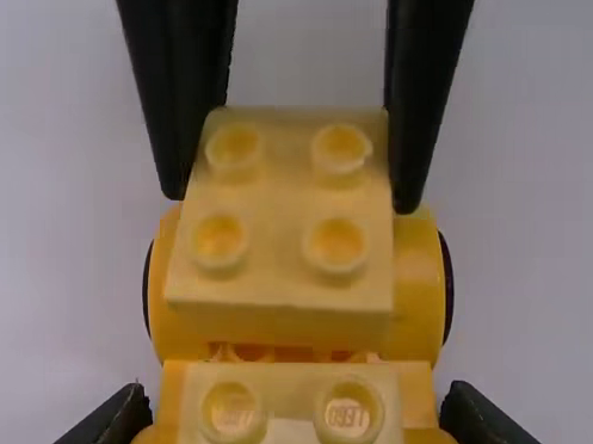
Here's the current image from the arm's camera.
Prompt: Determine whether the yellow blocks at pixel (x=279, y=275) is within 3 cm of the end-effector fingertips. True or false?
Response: False

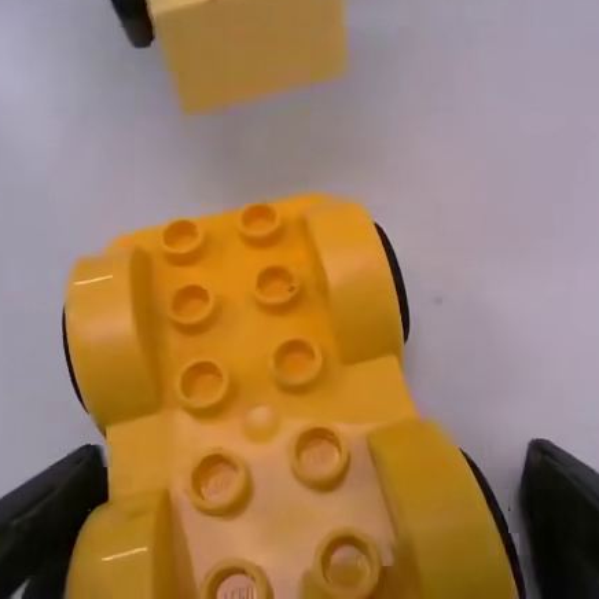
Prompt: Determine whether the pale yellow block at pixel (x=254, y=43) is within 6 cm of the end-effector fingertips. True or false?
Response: False

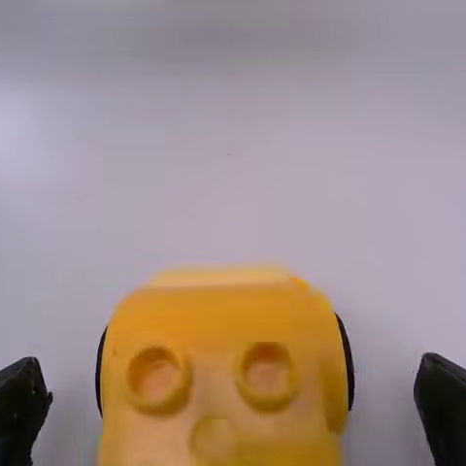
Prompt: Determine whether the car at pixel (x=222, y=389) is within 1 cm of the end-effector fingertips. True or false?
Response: False

